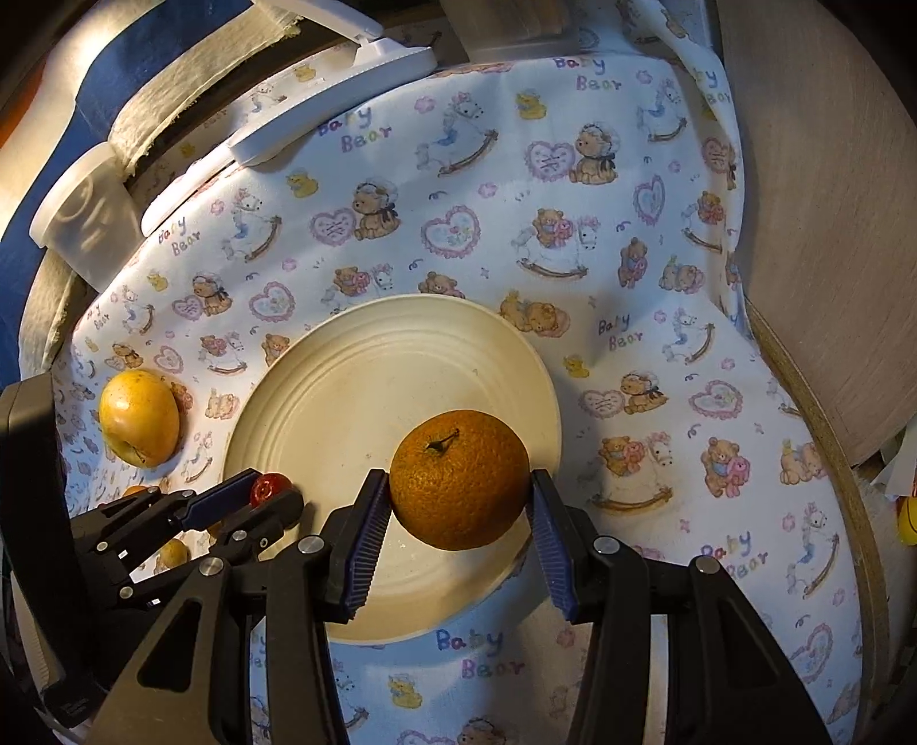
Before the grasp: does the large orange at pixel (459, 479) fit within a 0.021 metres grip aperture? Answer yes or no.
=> no
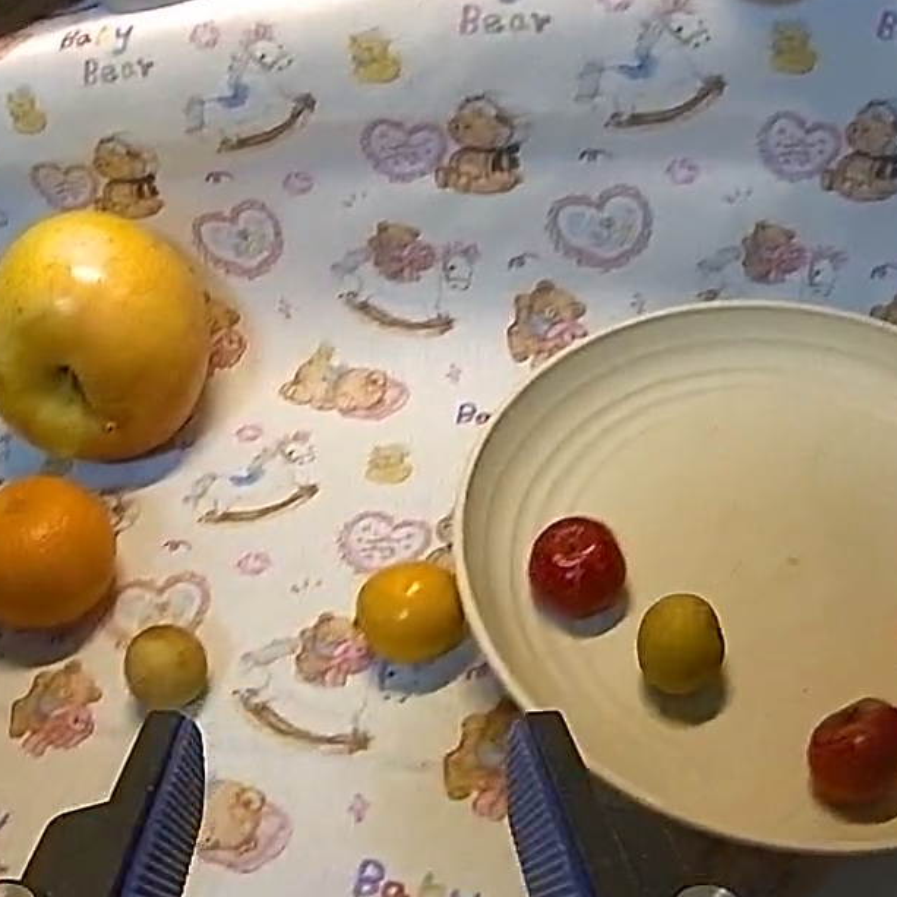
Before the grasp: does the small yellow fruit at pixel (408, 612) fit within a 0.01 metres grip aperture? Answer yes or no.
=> no
